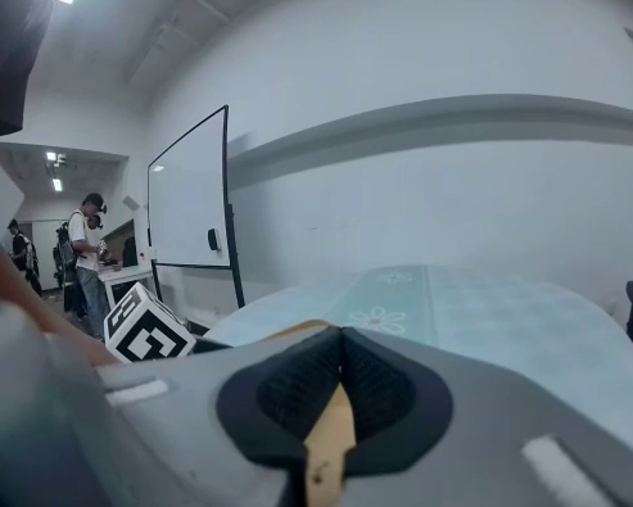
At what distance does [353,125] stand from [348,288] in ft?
2.593

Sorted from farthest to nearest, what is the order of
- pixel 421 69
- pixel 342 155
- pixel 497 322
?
1. pixel 342 155
2. pixel 421 69
3. pixel 497 322

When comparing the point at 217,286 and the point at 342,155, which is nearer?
the point at 342,155

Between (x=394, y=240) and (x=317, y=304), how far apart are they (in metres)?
0.534

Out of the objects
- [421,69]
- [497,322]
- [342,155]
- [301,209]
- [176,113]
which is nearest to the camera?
[497,322]

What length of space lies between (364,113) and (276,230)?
84.3cm

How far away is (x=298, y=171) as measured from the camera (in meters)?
1.100

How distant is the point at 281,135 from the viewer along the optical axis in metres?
0.931

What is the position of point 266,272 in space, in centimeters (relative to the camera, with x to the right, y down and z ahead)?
(-34.4, 13.4, 133.3)

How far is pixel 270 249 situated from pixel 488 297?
117.7cm

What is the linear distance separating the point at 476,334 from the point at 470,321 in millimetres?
52

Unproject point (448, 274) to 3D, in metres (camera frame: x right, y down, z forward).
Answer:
(0.525, 0.094, 0.673)

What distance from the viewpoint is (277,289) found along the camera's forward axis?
1309 millimetres

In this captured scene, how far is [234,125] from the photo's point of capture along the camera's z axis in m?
1.090

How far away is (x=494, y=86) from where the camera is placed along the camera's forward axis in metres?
0.429

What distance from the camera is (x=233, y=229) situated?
3.228 feet

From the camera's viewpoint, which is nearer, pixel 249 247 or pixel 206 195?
pixel 206 195

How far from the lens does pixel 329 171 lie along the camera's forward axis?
1.011 metres

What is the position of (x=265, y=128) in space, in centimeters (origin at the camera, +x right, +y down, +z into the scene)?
(-31.4, -70.6, 97.7)

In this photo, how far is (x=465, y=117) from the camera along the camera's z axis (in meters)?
0.635

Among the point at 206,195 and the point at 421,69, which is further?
the point at 206,195

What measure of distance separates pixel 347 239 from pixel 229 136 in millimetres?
1035

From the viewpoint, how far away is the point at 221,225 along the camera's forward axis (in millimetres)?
979
